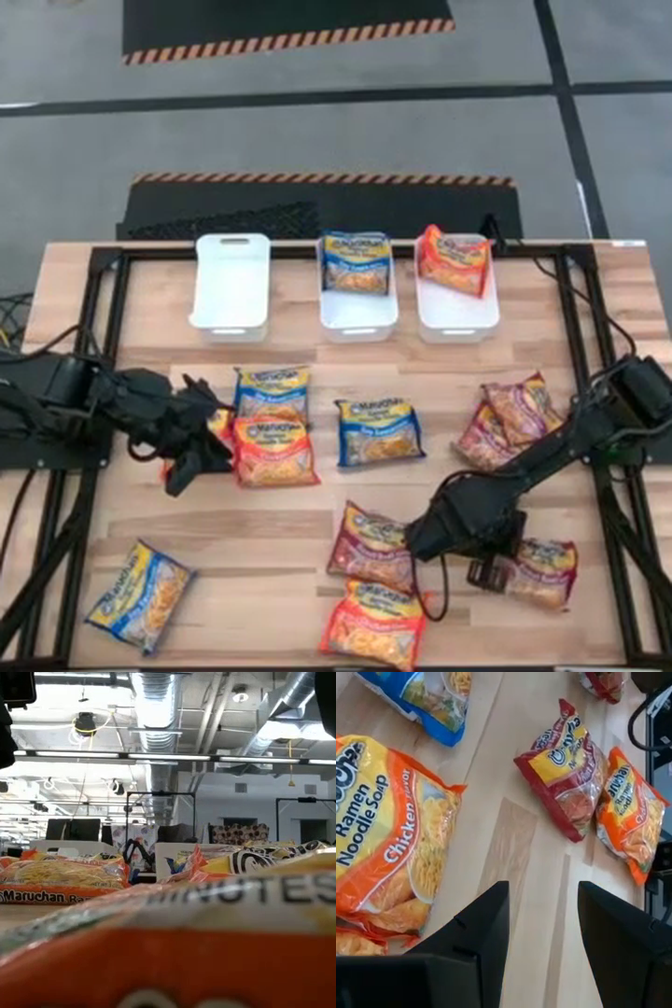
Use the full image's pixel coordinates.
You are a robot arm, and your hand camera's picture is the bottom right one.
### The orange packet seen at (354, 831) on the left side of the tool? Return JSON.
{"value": true}

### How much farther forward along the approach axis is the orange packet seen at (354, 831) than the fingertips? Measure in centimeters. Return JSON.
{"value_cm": 7.7}

